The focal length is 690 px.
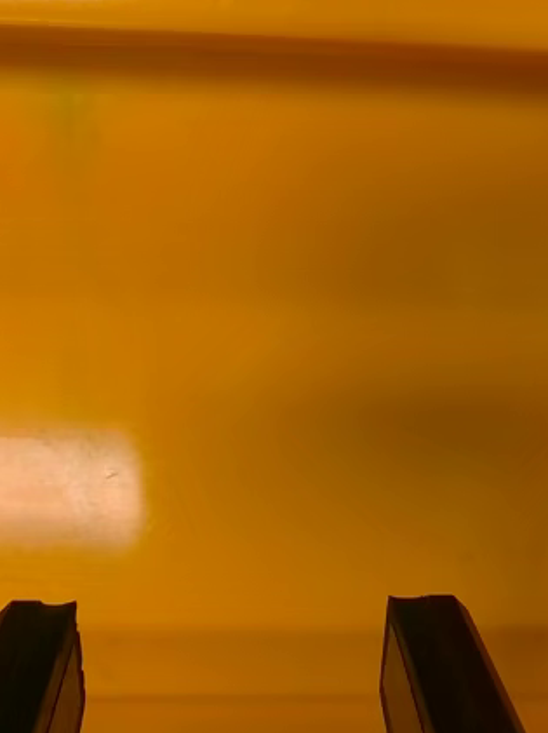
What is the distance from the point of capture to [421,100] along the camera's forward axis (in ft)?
0.664

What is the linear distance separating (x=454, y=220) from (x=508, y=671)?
20.7cm

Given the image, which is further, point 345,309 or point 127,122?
point 345,309

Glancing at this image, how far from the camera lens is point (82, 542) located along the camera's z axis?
268 millimetres

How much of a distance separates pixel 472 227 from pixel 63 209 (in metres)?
0.131

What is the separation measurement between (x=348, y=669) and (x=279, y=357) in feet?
0.503

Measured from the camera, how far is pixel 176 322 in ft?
0.752

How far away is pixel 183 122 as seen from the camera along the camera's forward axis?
0.200 meters

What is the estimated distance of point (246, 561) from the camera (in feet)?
0.910

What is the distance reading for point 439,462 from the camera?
26.2 cm

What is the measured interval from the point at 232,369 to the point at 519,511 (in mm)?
128

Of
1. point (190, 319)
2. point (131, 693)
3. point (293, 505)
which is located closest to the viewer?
point (190, 319)

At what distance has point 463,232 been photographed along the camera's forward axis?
0.222m

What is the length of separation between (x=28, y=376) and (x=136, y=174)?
8.1 cm

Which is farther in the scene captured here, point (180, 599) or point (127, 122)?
point (180, 599)

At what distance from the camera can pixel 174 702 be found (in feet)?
1.013

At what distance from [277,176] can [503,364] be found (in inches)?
4.13

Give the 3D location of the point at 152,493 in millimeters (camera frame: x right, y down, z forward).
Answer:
(-46, 47, 260)

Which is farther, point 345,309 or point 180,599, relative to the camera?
point 180,599

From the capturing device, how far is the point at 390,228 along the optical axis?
22.0cm

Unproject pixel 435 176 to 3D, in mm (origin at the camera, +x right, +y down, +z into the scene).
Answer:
(51, -60, 213)

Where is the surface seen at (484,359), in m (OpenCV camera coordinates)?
(0.074, -0.003, 0.244)

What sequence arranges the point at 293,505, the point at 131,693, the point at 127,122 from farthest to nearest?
the point at 131,693, the point at 293,505, the point at 127,122
